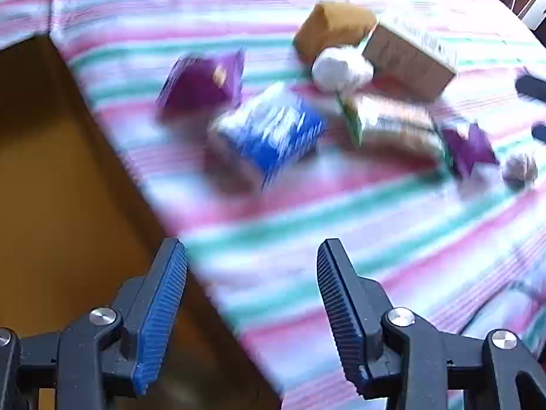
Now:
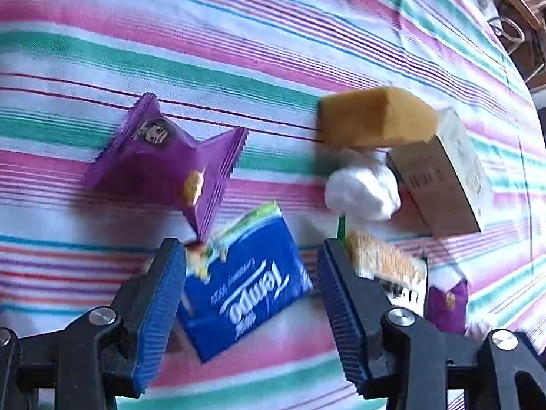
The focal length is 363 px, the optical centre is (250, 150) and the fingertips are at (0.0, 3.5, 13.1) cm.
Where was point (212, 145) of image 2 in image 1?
[228, 59]
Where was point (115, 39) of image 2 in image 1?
[151, 41]
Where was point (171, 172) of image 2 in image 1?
[206, 73]
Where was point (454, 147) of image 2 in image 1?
[400, 28]
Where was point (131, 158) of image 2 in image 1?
[182, 78]
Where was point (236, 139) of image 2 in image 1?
[241, 55]
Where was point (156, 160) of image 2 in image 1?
[195, 71]
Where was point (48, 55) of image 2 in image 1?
[115, 58]
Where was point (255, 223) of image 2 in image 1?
[268, 92]
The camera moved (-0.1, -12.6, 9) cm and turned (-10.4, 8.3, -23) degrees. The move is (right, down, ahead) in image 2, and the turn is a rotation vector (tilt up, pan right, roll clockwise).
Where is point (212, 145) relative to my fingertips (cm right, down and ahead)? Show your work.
Same point in image 1: (228, 59)
Lens distortion: small
With the camera's turn undone = (228, 59) rotated by (10.4, -8.3, 23) degrees = (227, -28)
Shift in y = -28 − 145 = -173 px
Pixels from centre = -28 − 150 = -178 px
Depth = (focal length × move down − pixels from centre × move ahead) ÷ shift = (363 × (-12.6) − (-178) × 9) ÷ (-173) = (-4573.8 − (-1602)) ÷ (-173) = -2971.8 ÷ (-173) = 17.2 cm
Right of the camera = (x − centre x) × depth ÷ focal length = (212 − 250) × 17.2 ÷ 363 = -1.8 cm
Down from the camera = (y − centre y) × depth ÷ focal length = (145 − 150) × 17.2 ÷ 363 = -0.2 cm
Offset = (right, down, depth) − fingertips = (-1.8, -0.2, 17.2) − (0.0, 3.5, 13.1) = (-1.8, -3.7, 4.1) cm
Between the fingers? no
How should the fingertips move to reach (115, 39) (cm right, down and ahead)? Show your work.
Same point in image 1: (151, 41)
Lens distortion: large, but it has little effect on this depth
With the camera's turn undone = (151, 41) rotated by (10.4, -8.3, 23) degrees = (154, -88)
Shift in y = -88 − 39 = -127 px
Pixels from centre = -88 − 150 = -238 px
Depth = (focal length × move down − pixels from centre × move ahead) ÷ shift = (363 × (-12.6) − (-238) × 9) ÷ (-127) = (-4573.8 − (-2142)) ÷ (-127) = -2431.8 ÷ (-127) = 19.1 cm
Right of the camera ≈ -7.7 cm
Down from the camera ≈ -6.4 cm
Offset = (right, down, depth) − fingertips = (-7.7, -6.4, 19.1) − (0.0, 3.5, 13.1) = (-7.7, -9.9, 6.0) cm
Between the fingers? no
